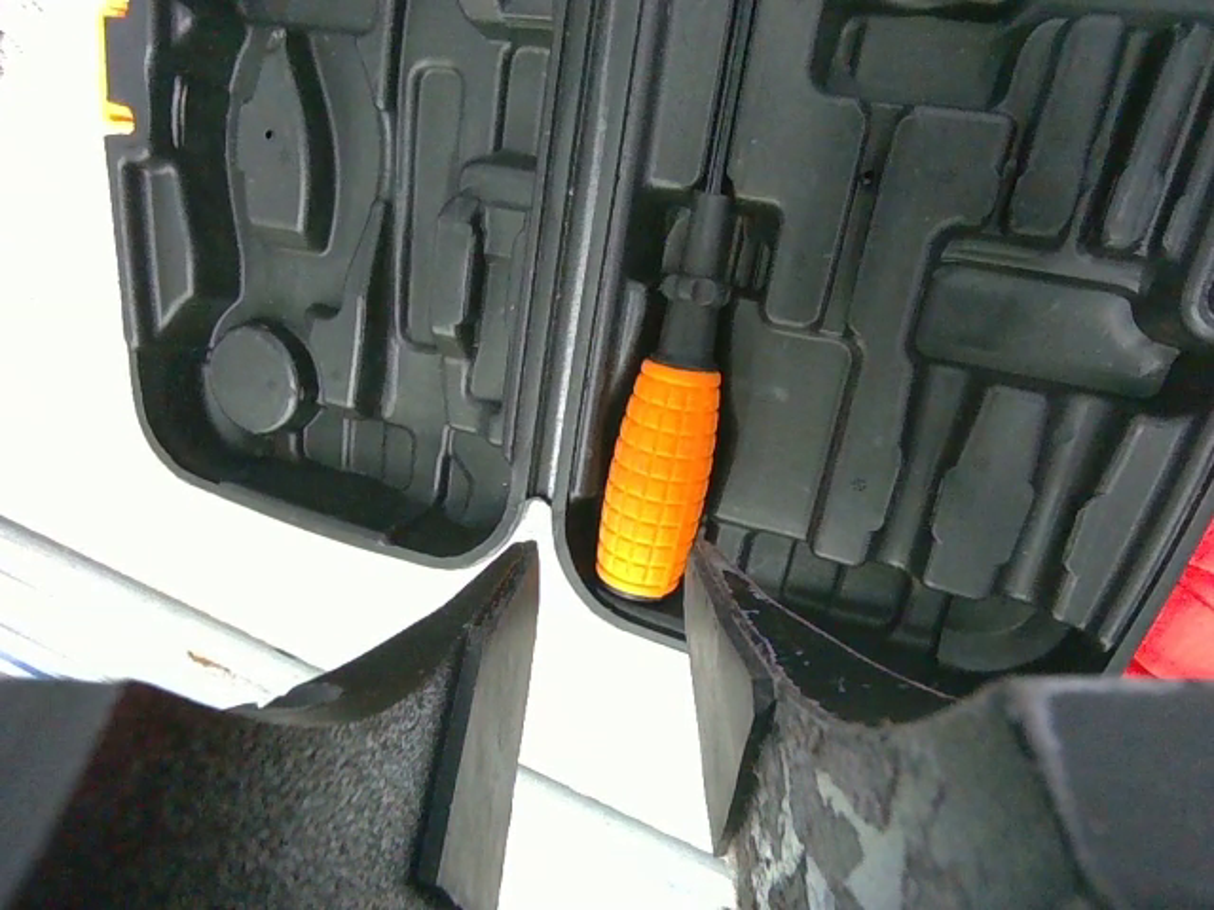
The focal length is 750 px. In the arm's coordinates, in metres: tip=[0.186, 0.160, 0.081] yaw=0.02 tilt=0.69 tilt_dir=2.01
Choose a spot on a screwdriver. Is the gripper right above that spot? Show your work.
Screwdriver: at (655, 493)
Where the gripper would land: (666, 497)
Offset right in the picture ≈ -0.003 m
Offset up in the picture ≈ 0.000 m
Picture right, in the arm's axes = (cos(yaw), sin(yaw)) = (cos(0.02), sin(0.02)) = (1.000, 0.020)
Picture up, in the arm's axes = (-sin(yaw), cos(yaw)) = (-0.020, 1.000)
Move = offset right × picture right + offset up × picture up = -0.003 × (1.000, 0.020) + 0.000 × (-0.020, 1.000) = (-0.003, 0.000) m
Goal = tip + move = (0.186, 0.160) + (-0.003, 0.000) = (0.183, 0.160) m
Distance to move = √((-0.003)² + 0.000²) = 0.003 m
Lined up (within 0.02 m)? 0.003 < 0.02, so yes
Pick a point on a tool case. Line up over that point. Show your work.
Tool case: at (403, 217)
Where the gripper would land: (666, 497)
Offset right in the picture ≈ -0.088 m
Offset up in the picture ≈ 0.072 m
Picture right, in the arm's axes = (cos(yaw), sin(yaw)) = (cos(0.02), sin(0.02)) = (1.000, 0.020)
Picture up, in the arm's axes = (-sin(yaw), cos(yaw)) = (-0.020, 1.000)
Move = offset right × picture right + offset up × picture up = -0.088 × (1.000, 0.020) + 0.072 × (-0.020, 1.000) = (-0.089, 0.070) m
Goal = tip + move = (0.186, 0.160) + (-0.089, 0.070) = (0.097, 0.230) m
Distance to move = √((-0.089)² + 0.070²) = 0.113 m
Lined up to begin with (within 0.02 m)? 0.113 ≥ 0.02, so no
